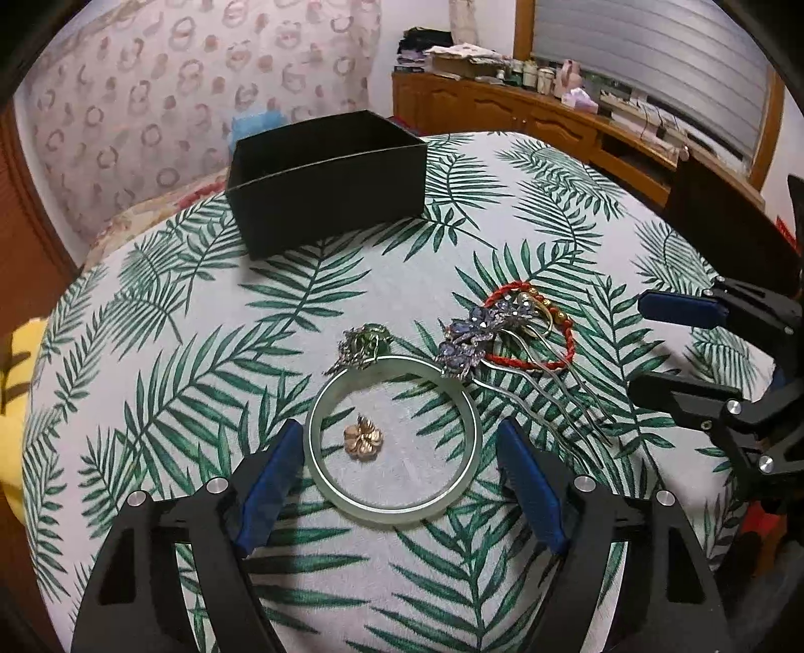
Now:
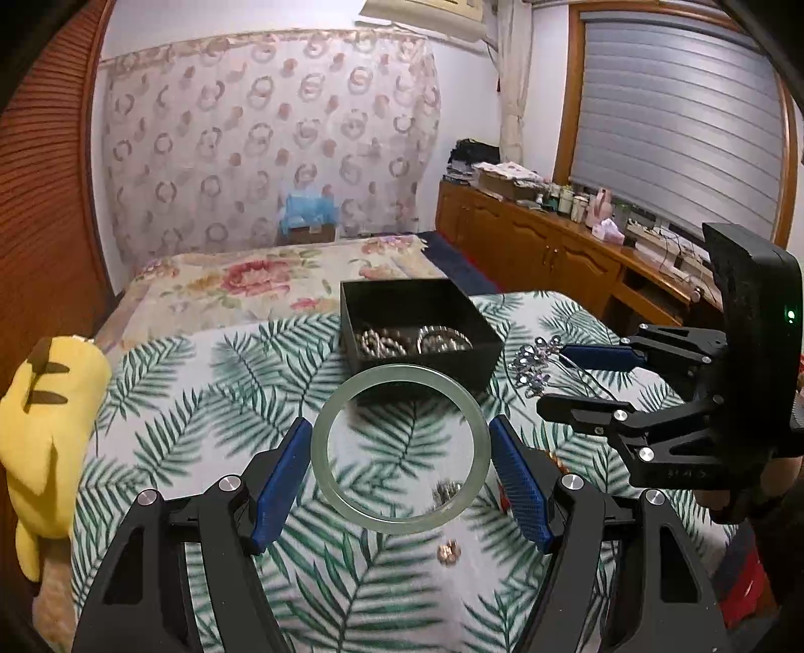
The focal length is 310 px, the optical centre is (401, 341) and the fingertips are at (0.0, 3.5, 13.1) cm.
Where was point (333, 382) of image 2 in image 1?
[230, 245]
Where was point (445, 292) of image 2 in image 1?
[371, 128]
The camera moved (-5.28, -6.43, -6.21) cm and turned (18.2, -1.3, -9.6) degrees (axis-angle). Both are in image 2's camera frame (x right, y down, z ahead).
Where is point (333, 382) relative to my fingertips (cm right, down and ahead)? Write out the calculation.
Same point in image 1: (230, 245)
Lens distortion: too large to triangulate
Depth ≈ 28.0 cm
Right of the camera ≈ -6.3 cm
Down from the camera ≈ 3.7 cm
Offset = (right, down, depth) − fingertips = (-6.3, 3.7, 28.0) − (0.0, 3.5, 13.1) = (-6.3, 0.2, 14.9) cm
If I closed now, would that point be between the fingertips? no
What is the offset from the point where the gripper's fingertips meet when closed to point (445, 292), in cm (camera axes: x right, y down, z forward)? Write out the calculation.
Same point in image 1: (371, 128)
Lens distortion: too large to triangulate
Depth ≈ 35.1 cm
Right of the camera ≈ 5.1 cm
Down from the camera ≈ -5.7 cm
Offset = (right, down, depth) − fingertips = (5.1, -5.7, 35.1) − (0.0, 3.5, 13.1) = (5.1, -9.2, 22.0) cm
If I closed now, would that point be between the fingertips? no
